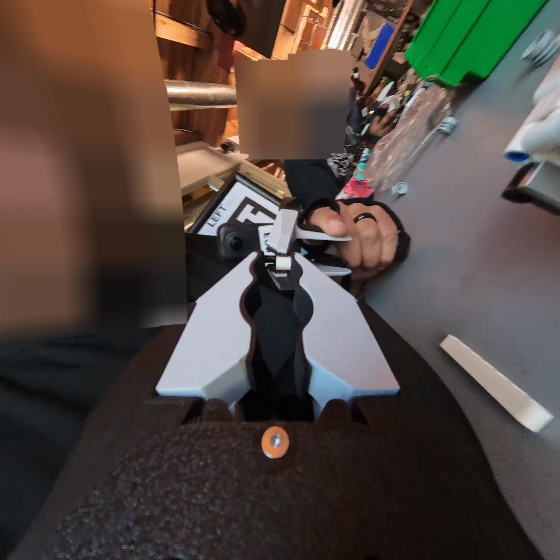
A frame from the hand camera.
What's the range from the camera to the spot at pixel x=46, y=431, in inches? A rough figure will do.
Approx. 8 in.
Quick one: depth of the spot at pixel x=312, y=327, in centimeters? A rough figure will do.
Approx. 8 cm.
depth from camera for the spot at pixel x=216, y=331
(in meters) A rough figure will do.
Approx. 0.08 m.
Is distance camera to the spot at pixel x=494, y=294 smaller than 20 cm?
Yes.
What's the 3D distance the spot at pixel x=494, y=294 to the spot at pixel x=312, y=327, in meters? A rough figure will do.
Approx. 0.11 m.
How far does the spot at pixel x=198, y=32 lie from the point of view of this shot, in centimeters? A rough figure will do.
Approx. 291 cm.
